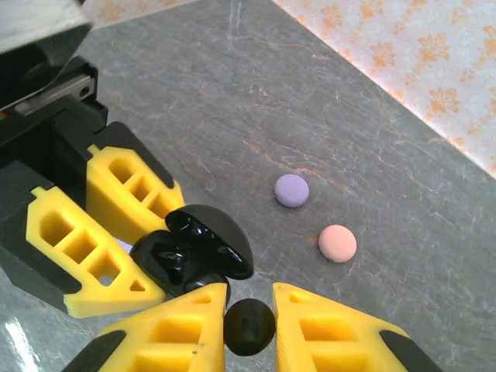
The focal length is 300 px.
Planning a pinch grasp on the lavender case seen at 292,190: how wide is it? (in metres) 0.05 m
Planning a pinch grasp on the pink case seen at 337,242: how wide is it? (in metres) 0.05 m
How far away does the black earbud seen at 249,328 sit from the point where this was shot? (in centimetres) 8 cm
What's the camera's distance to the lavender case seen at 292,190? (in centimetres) 42 cm
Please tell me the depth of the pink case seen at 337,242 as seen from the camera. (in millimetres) 390 mm
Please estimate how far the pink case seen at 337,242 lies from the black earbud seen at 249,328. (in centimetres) 33 cm
